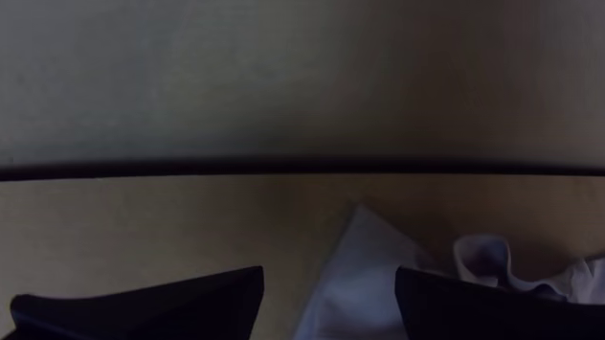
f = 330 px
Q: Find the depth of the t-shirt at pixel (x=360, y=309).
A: 12.5 cm
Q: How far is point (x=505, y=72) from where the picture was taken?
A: 13.8 cm
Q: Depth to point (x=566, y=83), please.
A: 14.2 cm
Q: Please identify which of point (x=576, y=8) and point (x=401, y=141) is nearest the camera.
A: point (x=576, y=8)
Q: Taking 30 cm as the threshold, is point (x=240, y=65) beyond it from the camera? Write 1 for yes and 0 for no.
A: 0
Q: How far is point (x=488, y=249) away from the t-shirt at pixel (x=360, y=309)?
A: 7.0 cm
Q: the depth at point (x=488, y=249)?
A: 13.8 cm
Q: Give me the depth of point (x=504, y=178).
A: 20.7 cm
